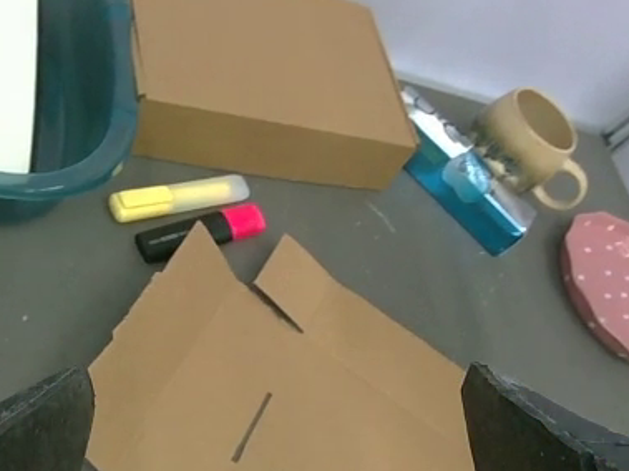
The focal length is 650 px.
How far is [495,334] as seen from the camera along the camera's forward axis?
0.61 m

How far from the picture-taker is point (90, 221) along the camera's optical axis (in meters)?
0.46

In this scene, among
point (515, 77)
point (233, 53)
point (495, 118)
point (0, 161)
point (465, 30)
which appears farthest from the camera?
point (515, 77)

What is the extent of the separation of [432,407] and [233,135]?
0.895 feet

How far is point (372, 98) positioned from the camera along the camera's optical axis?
0.61 metres

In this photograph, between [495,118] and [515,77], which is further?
[515,77]

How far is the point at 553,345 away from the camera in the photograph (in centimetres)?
64.5

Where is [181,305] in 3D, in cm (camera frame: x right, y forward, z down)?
(-9.5, 45.8, 5.1)

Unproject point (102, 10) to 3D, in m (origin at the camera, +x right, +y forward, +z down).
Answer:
(-0.155, 0.479, -0.163)

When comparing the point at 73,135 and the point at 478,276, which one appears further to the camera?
the point at 478,276

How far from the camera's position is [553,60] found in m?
0.84

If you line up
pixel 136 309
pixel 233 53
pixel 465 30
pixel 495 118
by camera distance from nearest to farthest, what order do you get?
pixel 136 309
pixel 233 53
pixel 495 118
pixel 465 30

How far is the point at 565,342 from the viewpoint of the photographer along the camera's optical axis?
25.83 inches

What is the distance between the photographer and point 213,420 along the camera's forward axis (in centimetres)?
42.6

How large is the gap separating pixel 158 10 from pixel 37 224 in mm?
203

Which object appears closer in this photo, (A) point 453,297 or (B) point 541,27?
(A) point 453,297

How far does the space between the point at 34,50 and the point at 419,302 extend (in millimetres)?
371

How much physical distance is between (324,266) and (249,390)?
14.2 centimetres

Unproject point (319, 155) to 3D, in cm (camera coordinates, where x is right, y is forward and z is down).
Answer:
(0.3, 57.1, -6.8)

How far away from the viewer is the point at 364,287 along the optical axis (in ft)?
1.84

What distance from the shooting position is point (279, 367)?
0.47 m

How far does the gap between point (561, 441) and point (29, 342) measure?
368 mm

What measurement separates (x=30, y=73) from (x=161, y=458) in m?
0.27
